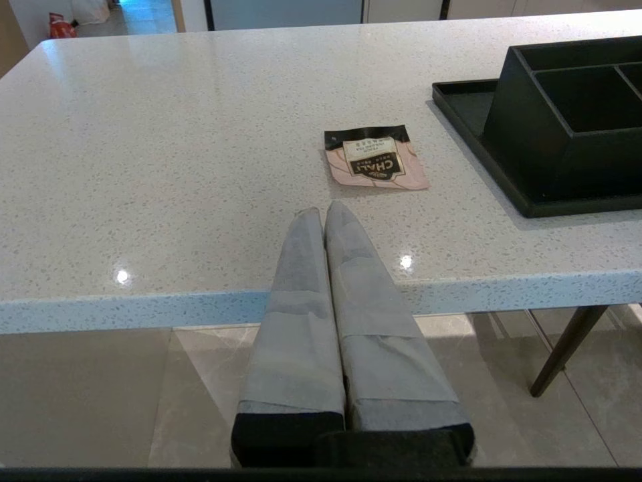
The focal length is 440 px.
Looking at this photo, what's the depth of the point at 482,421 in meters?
approx. 1.183 m
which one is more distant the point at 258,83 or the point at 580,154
the point at 258,83
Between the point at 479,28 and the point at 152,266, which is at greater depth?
the point at 479,28
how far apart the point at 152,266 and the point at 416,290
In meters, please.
approx. 0.205 m
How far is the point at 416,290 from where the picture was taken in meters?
approx. 0.332 m
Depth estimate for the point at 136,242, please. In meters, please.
approx. 0.354 m
